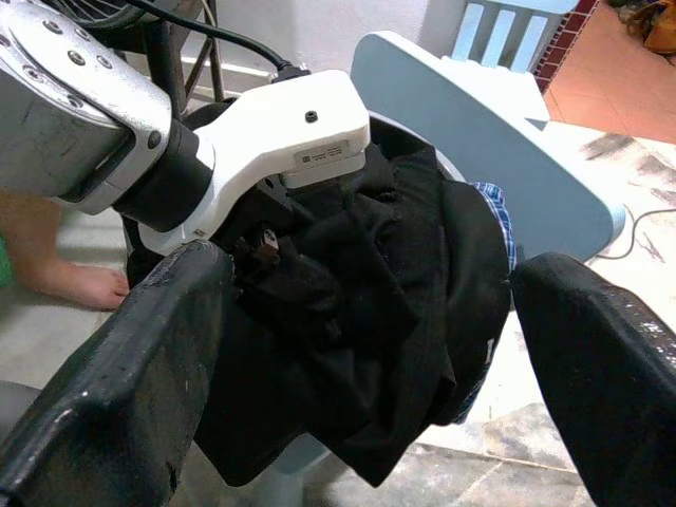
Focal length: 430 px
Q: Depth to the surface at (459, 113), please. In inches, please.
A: ~16.3 inches
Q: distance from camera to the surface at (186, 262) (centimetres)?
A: ~8.4 centimetres
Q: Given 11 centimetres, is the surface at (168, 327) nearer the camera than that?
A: Yes
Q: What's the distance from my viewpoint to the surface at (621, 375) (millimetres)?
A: ~66 millimetres
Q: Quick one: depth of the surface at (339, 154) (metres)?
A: ~0.201 metres
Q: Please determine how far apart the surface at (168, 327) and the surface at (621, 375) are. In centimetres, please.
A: ~7.0 centimetres
